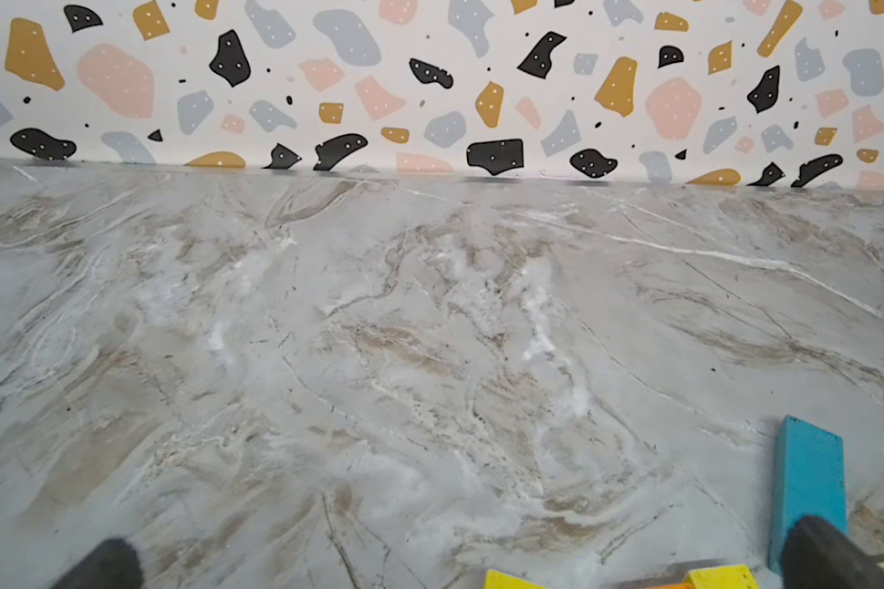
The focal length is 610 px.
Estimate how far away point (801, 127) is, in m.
0.623
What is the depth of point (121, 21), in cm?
48.4
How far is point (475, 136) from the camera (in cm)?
58.0
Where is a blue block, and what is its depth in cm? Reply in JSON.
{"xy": [811, 451], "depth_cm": 33.0}
